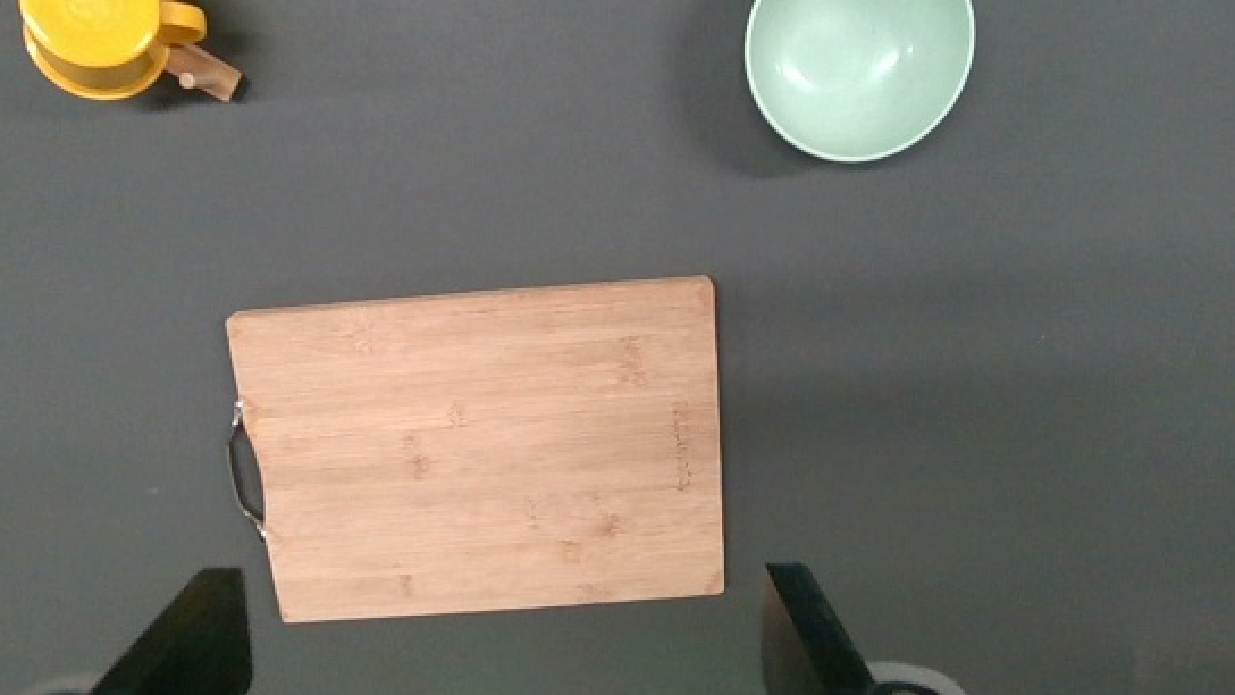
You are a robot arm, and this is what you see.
Planning a pinch grasp: is the wooden cutting board at pixel column 502, row 448 narrower than the 70 cm finger gap?
Answer:
Yes.
How far from the camera would you say the wooden cutting board at pixel column 502, row 448 is?
Answer:
61.4 cm.
